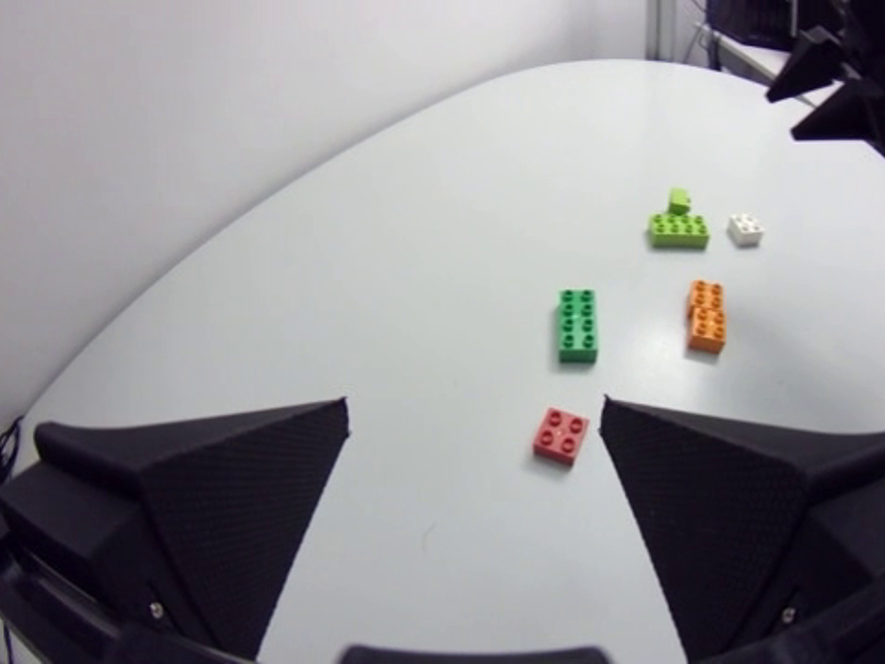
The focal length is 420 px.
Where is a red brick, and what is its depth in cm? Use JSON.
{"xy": [559, 438], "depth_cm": 27.4}
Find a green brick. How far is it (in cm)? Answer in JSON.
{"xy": [578, 323], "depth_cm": 33.6}
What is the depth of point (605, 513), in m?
0.249
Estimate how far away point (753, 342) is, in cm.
31.2
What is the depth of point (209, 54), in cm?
42.2
